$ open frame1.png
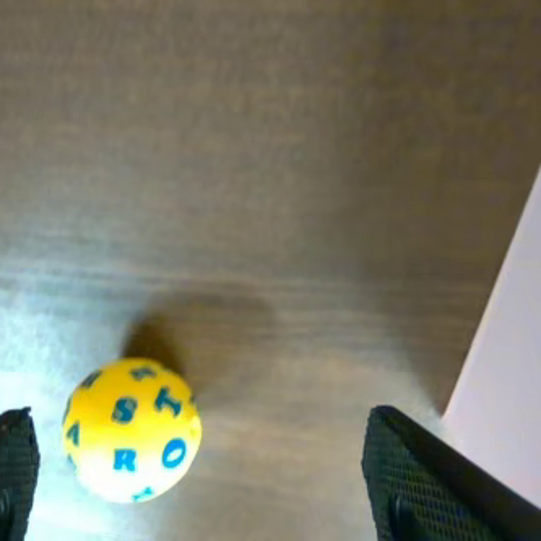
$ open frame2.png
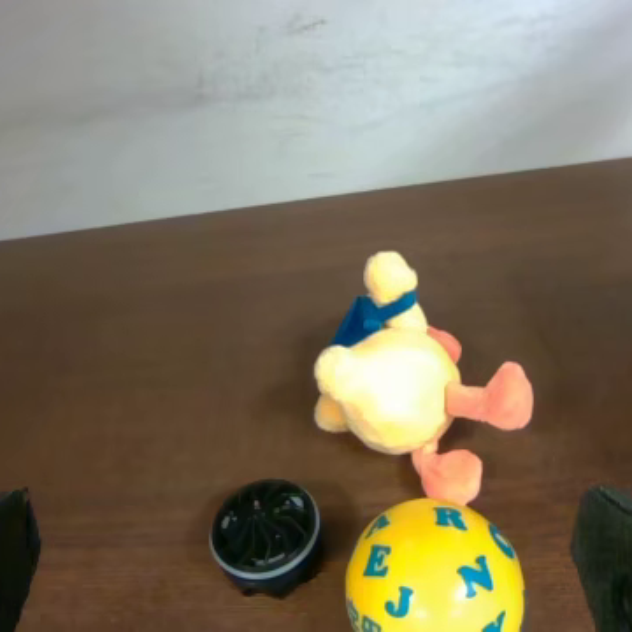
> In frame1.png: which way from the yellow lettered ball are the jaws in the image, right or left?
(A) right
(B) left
A
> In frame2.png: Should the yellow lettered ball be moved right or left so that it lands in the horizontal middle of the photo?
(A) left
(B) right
A
